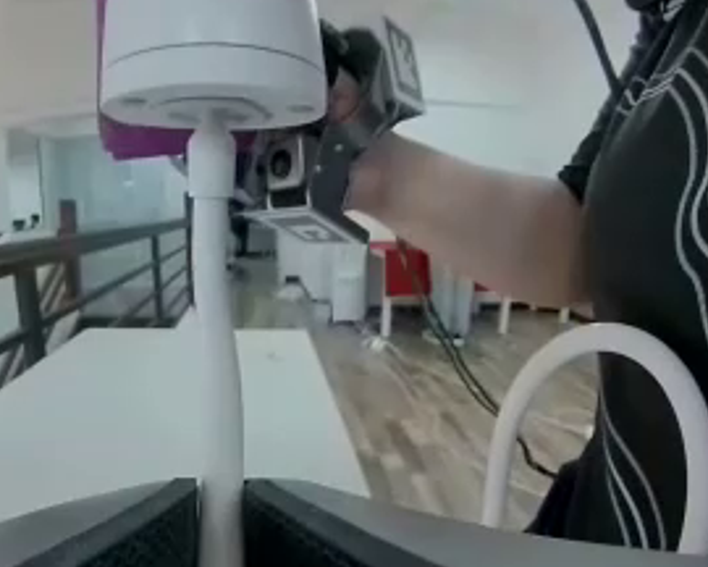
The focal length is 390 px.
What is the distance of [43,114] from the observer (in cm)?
333.0

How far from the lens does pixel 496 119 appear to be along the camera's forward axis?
14.560 ft

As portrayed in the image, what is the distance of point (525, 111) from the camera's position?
4.491 metres

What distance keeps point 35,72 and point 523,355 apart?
5.742 metres

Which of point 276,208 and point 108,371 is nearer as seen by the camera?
point 276,208

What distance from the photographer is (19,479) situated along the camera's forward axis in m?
0.357

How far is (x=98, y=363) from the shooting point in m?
0.733

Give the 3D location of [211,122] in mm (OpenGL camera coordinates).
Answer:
(-40, 49, -108)

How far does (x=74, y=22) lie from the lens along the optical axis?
10.399 ft

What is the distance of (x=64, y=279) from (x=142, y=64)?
454.7cm

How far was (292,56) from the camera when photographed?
0.100 metres

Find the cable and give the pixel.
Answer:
[216,405]

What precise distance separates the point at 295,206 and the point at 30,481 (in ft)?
1.627

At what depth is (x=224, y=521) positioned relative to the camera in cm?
9.6

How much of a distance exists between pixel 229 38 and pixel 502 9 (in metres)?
5.420

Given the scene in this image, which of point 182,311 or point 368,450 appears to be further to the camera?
point 182,311

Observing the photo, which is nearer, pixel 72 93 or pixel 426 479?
pixel 426 479

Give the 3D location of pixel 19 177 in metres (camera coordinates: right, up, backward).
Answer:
(-4.721, 1.645, -4.258)
